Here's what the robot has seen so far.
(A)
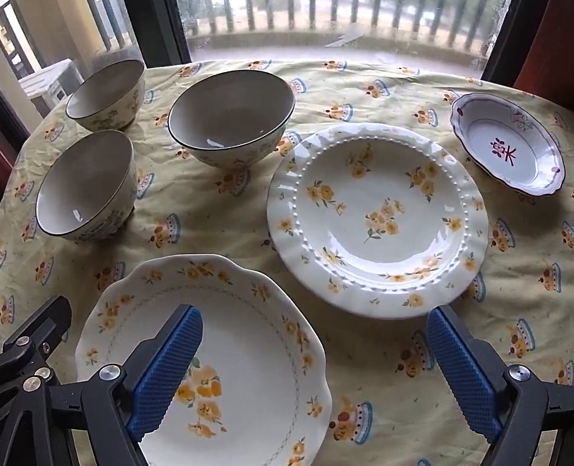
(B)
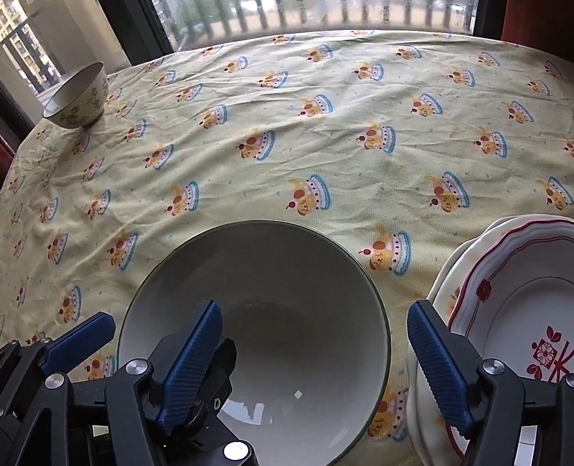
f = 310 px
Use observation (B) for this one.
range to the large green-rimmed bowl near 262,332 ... 17 cm
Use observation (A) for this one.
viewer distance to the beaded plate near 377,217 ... 29 cm
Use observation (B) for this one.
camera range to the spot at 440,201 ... 23 cm
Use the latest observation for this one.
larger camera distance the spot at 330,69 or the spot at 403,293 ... the spot at 330,69
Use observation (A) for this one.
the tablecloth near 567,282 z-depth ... 24 cm
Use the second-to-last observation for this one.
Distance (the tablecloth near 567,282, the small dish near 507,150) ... 19 cm
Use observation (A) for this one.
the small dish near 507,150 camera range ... 32 cm
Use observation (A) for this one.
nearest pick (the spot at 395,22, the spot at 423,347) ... the spot at 423,347
